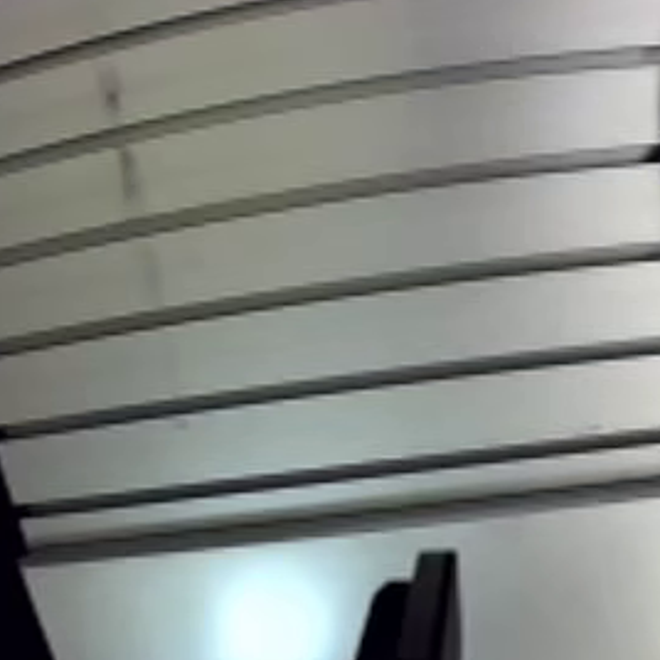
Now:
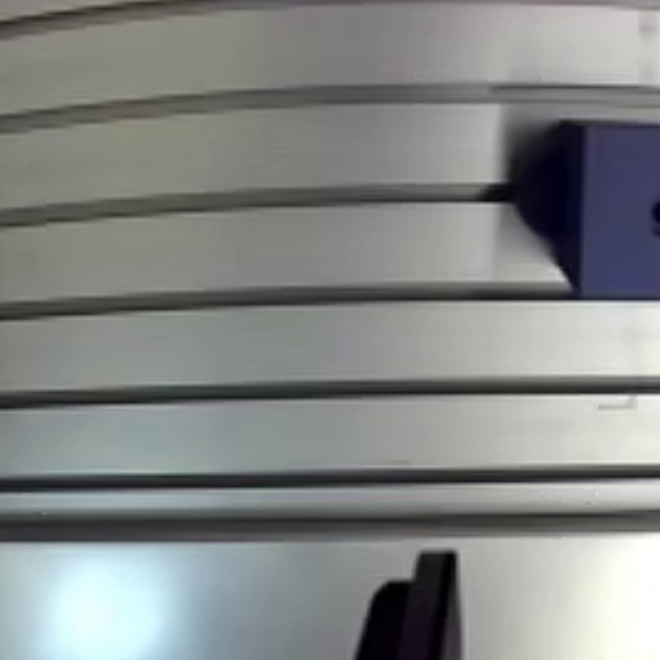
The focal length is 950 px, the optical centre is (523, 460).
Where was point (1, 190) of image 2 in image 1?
[155, 195]
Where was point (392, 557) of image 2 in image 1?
[587, 526]
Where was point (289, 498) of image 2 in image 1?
[478, 476]
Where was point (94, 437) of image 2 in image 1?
[272, 434]
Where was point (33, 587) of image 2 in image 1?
[216, 594]
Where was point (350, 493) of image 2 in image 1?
[540, 465]
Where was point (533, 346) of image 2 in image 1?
out of view
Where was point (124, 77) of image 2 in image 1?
[274, 70]
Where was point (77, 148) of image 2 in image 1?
[232, 145]
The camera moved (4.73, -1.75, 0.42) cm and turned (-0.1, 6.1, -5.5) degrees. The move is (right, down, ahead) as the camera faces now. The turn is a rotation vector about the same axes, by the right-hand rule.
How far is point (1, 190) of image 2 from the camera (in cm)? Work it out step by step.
Match in image 1: (155, 195)
Lens distortion: too large to triangulate
Estimated depth ≈ 41.8 cm
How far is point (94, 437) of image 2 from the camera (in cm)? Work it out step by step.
Match in image 1: (272, 434)
Lens distortion: too large to triangulate
Estimated depth ≈ 47.3 cm
